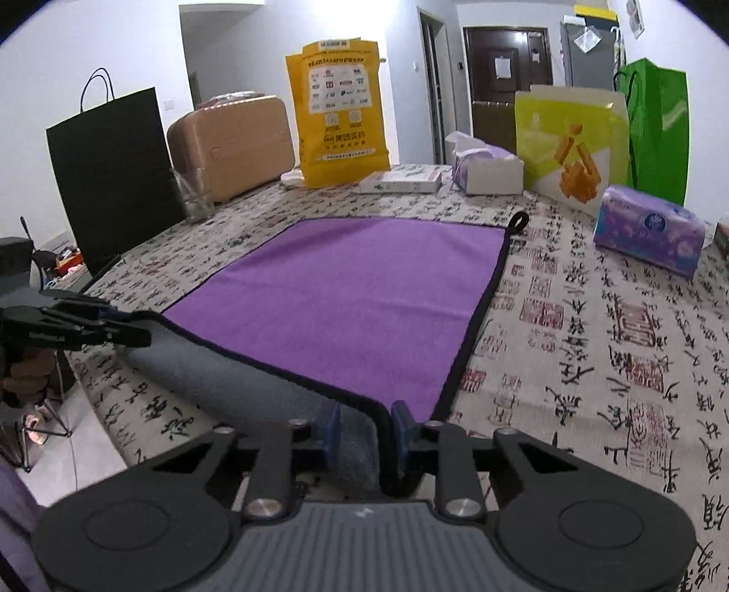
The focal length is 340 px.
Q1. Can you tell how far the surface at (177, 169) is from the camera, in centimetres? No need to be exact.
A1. 64cm

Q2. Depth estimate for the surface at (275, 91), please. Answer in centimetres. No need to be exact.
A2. 283cm

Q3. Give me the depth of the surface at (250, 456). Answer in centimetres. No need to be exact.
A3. 8cm

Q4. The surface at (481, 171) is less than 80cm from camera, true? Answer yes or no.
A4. yes

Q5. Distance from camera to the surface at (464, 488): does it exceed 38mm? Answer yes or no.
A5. yes

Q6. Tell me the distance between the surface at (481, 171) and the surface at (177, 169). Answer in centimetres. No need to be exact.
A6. 65cm

